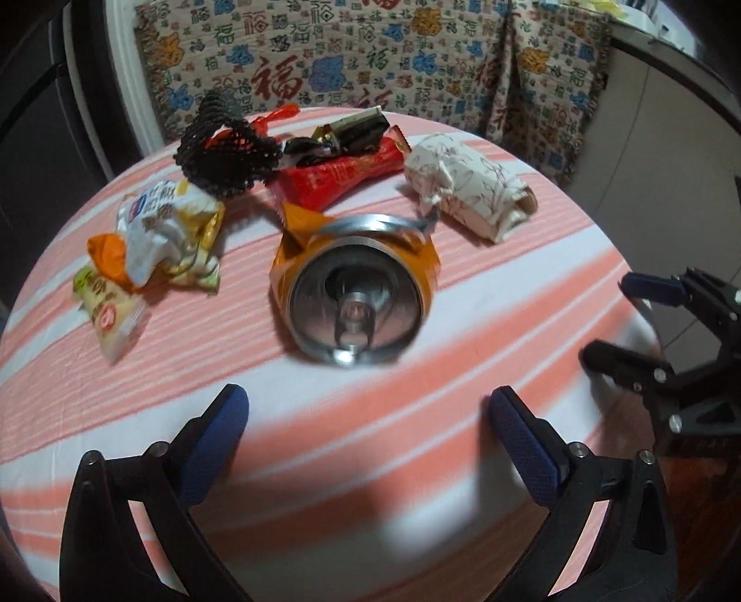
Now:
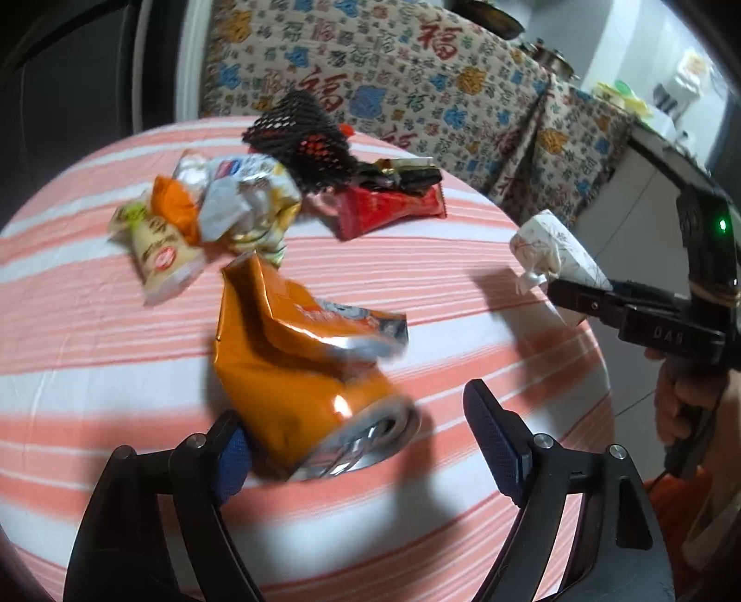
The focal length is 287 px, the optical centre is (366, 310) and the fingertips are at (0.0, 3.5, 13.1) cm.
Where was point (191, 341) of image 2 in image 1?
[148, 391]
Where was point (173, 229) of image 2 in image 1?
[113, 284]
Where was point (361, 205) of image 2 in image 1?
[298, 187]
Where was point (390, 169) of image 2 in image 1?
[327, 135]
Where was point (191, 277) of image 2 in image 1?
[137, 326]
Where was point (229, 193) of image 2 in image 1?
[139, 233]
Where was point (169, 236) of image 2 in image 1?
[108, 294]
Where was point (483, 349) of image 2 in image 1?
[483, 321]
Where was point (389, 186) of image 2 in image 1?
[329, 154]
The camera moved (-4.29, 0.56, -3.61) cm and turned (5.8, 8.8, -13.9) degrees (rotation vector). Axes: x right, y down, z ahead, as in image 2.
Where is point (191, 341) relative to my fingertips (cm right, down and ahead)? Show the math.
Same point in image 1: (148, 391)
Lens distortion: too large to triangulate
Depth by eye: about 12.1 cm
Right of the camera: about -8.6 cm
Down from the camera: about 1.5 cm
Offset = (right, down, depth) - fingertips = (-8.6, 1.5, 12.1) - (0.0, 3.5, 13.1) = (-8.6, -2.0, -1.0) cm
Would the fingertips close on that exact spot? no
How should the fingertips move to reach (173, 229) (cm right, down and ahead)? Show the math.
Same point in image 1: (113, 284)
Lens distortion: too large to triangulate
Depth by eye: about 12.7 cm
Right of the camera: about -10.6 cm
Down from the camera: about -4.4 cm
Offset = (right, down, depth) - fingertips = (-10.6, -4.4, 12.7) - (0.0, 3.5, 13.1) = (-10.6, -7.9, -0.4) cm
Would the fingertips close on that exact spot? no
